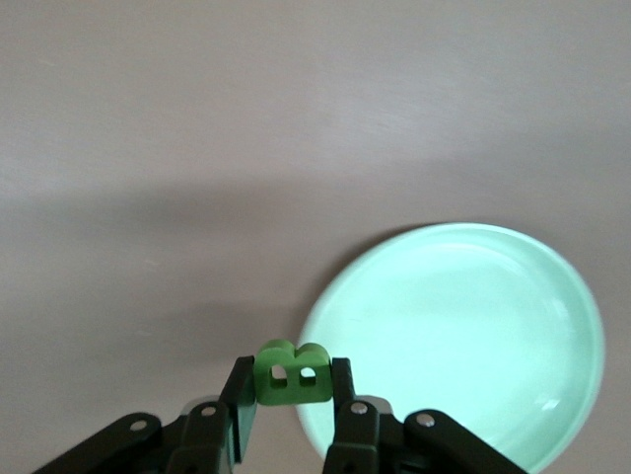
<question>Need depth of the surface at (420, 324) from the camera. (Unit: inches)</question>
<answer>10.1 inches</answer>
<question>Give me the range from the camera to the surface at (92, 193). (Unit: inches)</question>
<answer>9.2 inches</answer>
<question>What is the distance between the camera and the surface at (228, 41)? (Unit: inches)</question>
<answer>8.7 inches</answer>
